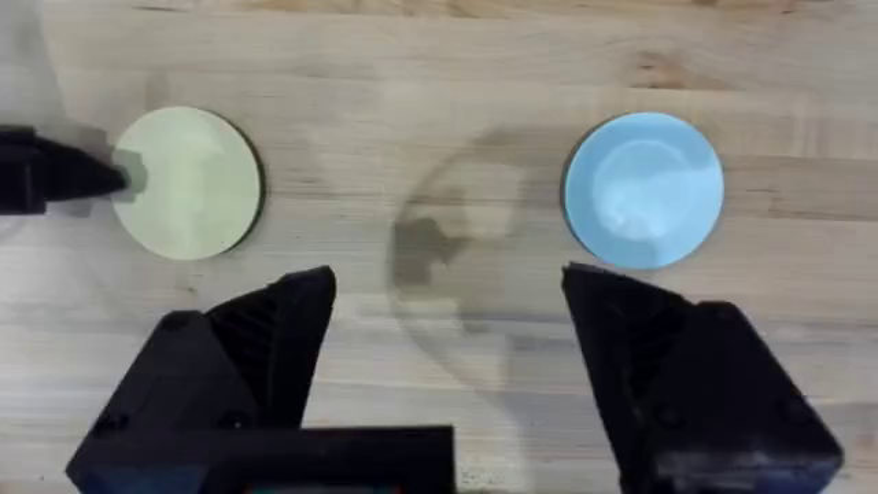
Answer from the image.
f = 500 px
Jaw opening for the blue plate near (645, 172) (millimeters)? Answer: 115 millimeters
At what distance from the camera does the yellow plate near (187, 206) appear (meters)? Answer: 0.385 meters
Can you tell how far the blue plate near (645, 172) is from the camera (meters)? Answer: 0.369 meters
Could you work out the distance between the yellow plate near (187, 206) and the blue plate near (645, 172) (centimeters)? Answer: 34.6 centimeters
